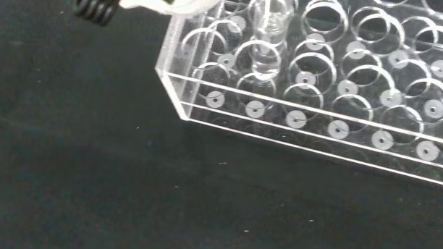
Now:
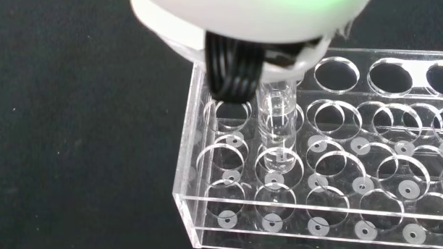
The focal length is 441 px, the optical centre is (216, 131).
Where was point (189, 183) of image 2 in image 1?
[173, 61]
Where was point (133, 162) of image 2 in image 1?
[133, 33]
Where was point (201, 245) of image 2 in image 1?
[188, 118]
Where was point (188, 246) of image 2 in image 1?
[175, 117]
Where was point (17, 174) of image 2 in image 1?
[23, 28]
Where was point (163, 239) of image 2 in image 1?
[152, 109]
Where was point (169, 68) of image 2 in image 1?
out of view
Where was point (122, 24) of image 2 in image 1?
out of view
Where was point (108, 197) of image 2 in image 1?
[107, 63]
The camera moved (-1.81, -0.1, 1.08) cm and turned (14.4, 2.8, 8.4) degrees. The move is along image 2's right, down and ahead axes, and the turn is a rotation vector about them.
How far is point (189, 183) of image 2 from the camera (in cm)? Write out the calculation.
In image 1: (173, 61)
Lens distortion: small
Corrected for the turn = (173, 61) rotated by (-14.4, -2.8, -8.4) degrees = (150, 181)
Parallax in x = 150 − 189 = -39 px
Pixels from centre = 150 − 216 = -66 px
Depth = (focal length × move right − pixels from centre × move ahead) ÷ parallax = (441 × (-1.81) − (-66) × 1.08) ÷ (-39) = (-798.21 − (-71.28)) ÷ (-39) = -726.93 ÷ (-39) = 18.6 cm
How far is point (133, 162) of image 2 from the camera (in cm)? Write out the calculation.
In image 1: (133, 33)
Lens distortion: small
Corrected for the turn = (133, 33) rotated by (-14.4, -2.8, -8.4) degrees = (107, 159)
Parallax in x = 107 − 133 = -26 px
Pixels from centre = 107 − 216 = -109 px
Depth = (focal length × move right − pixels from centre × move ahead) ÷ parallax = (441 × (-1.81) − (-109) × 1.08) ÷ (-26) = (-798.21 − (-117.72)) ÷ (-26) = -680.49 ÷ (-26) = 26.2 cm
